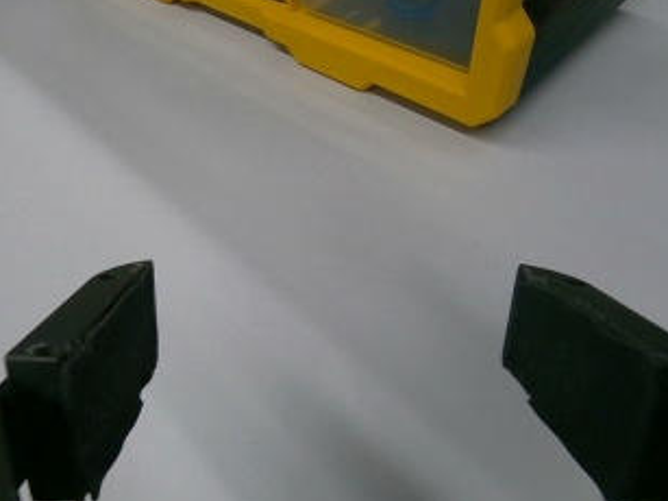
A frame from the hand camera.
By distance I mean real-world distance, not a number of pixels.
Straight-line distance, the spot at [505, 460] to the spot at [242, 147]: 178 mm.
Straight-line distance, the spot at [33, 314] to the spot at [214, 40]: 209 mm.
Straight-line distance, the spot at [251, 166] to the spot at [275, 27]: 98 mm.
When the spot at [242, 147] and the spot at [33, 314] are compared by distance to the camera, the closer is the spot at [33, 314].
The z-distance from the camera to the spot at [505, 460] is 146 mm.
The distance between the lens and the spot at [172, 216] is 214 mm.
